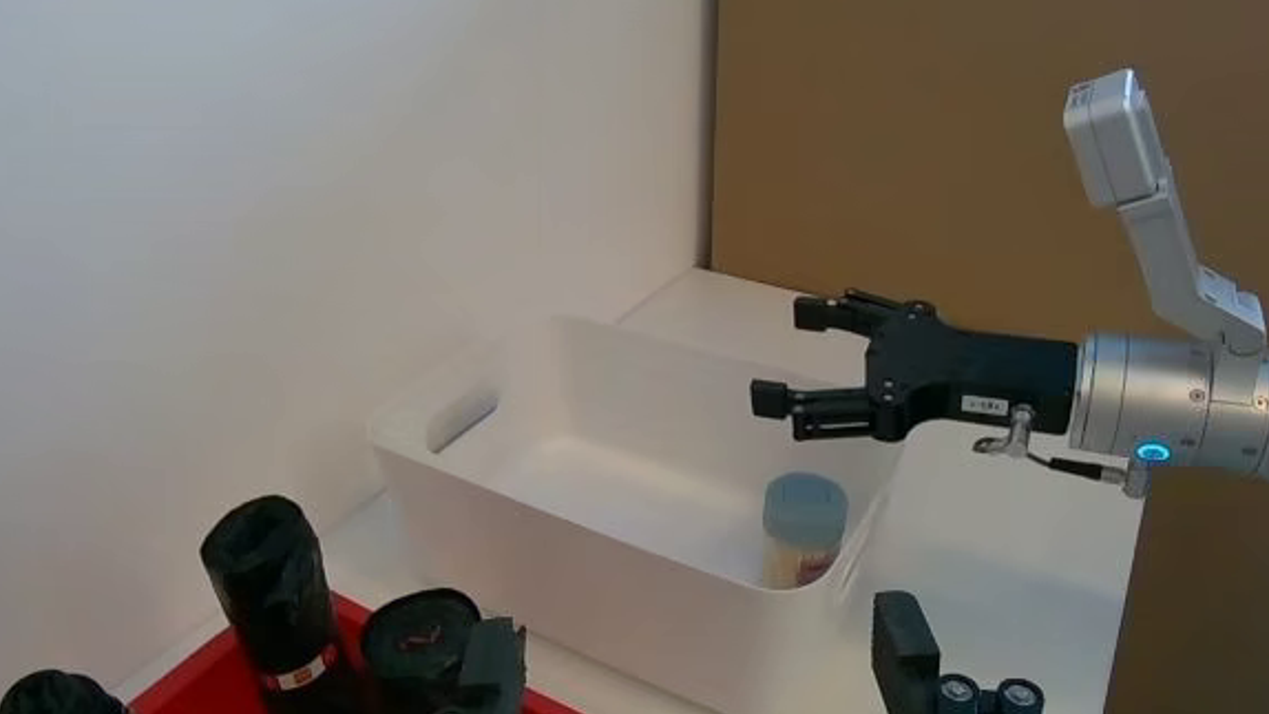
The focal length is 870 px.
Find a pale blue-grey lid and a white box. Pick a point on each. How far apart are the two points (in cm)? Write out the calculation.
Pale blue-grey lid: at (805, 505), depth ≈ 50.8 cm
White box: at (580, 469), depth ≈ 66.7 cm
Gap across the image ≈ 14.6 cm
Depth gap = 66.7 - 50.8 = 15.9 cm
Total distance = √(gap across the image² + depth gap²) = √(14.6² + 15.9²) = 21.6 cm
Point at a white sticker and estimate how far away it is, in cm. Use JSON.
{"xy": [989, 405], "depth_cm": 41.0}
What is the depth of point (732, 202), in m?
0.930
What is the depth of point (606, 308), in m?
0.861
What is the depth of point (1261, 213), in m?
0.681
